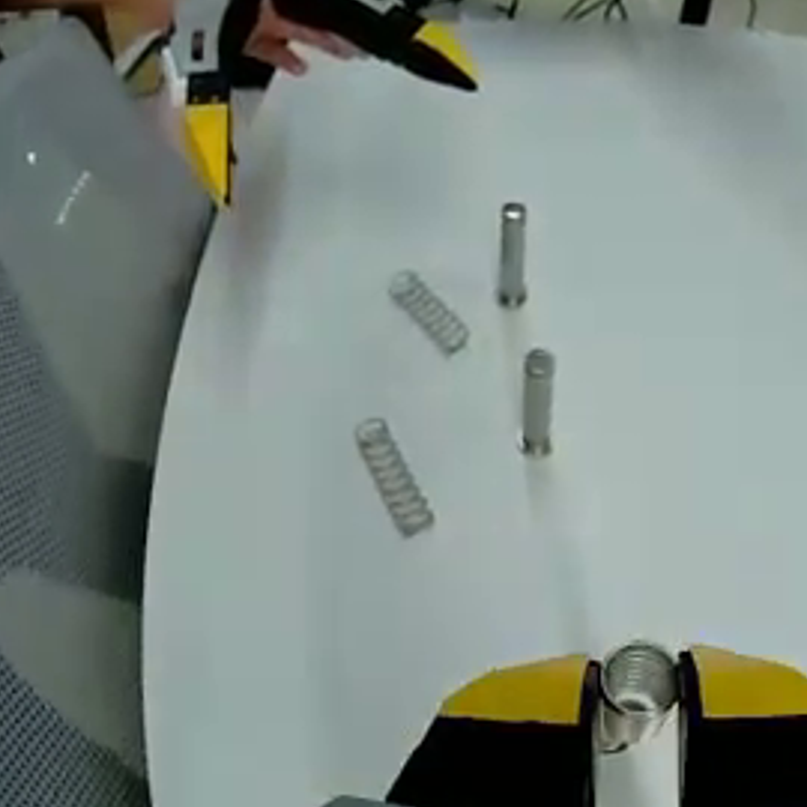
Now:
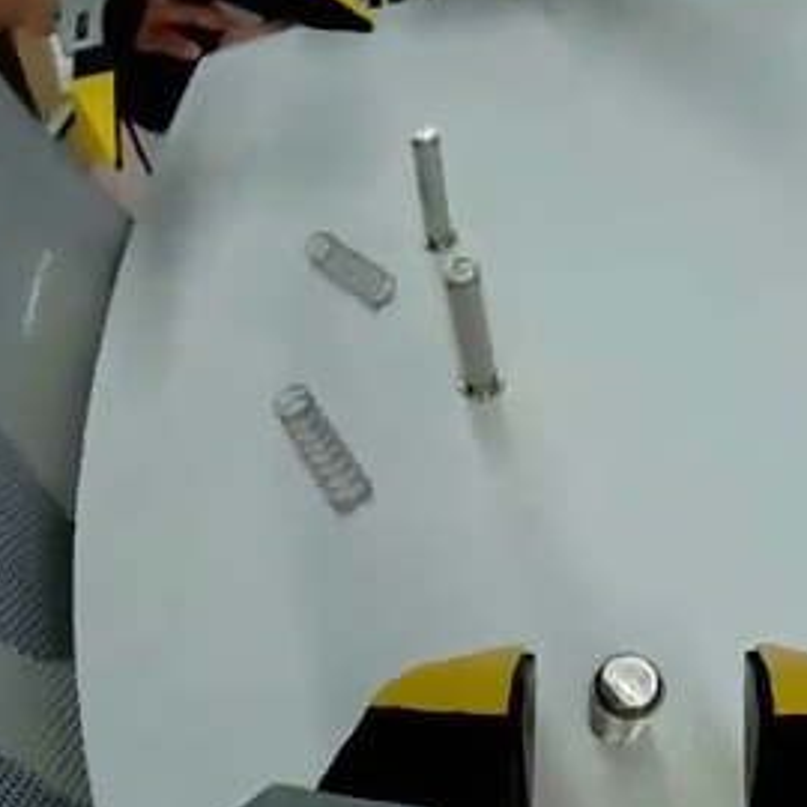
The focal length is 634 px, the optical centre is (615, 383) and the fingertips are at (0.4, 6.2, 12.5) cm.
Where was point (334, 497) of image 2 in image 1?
[401, 521]
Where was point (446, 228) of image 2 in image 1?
[519, 287]
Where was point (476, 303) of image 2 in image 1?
[545, 389]
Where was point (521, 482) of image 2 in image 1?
[564, 530]
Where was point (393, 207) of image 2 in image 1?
[472, 256]
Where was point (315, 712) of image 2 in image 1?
[366, 705]
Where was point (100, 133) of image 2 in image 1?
[209, 162]
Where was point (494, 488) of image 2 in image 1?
[541, 535]
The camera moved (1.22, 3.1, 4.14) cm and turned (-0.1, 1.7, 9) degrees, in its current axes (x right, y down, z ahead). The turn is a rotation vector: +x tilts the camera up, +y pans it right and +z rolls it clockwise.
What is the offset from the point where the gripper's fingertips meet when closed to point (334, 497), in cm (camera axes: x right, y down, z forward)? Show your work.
In image 1: (401, 521)
Lens distortion: too large to triangulate
Depth ≈ 20.0 cm
Right of the camera ≈ -9.6 cm
Down from the camera ≈ 3.9 cm
Offset = (right, down, depth) - fingertips = (-9.6, 3.9, 20.0) - (0.4, 6.2, 12.5) = (-10.0, -2.3, 7.5) cm
Between the fingers? no
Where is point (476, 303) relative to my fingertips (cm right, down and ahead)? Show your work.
In image 1: (545, 389)
Lens distortion: small
Corrected for the turn = (545, 389) rotated by (0.1, -1.7, -9) degrees = (528, 400)
Disparity in y = 400 - 303 = 97 px
Pixels from centre = 400 - 383 = 17 px
Depth = (focal length * move down - pixels from centre * move ahead) / disparity = (634 * 3.1 - 17 * 4.14) / 97 = (1965.4 - 70.38) / 97 = 1895.02 / 97 = 19.5 cm
Right of the camera = (x - centre x) * depth / focal length = (476 - 615) * 19.5 / 634 = -4.3 cm
Down from the camera = (y - centre y) * depth / focal length = (303 - 383) * 19.5 / 634 = -2.5 cm
Offset = (right, down, depth) - fingertips = (-4.3, -2.5, 19.5) - (0.4, 6.2, 12.5) = (-4.7, -8.7, 7.0) cm
Between the fingers? no
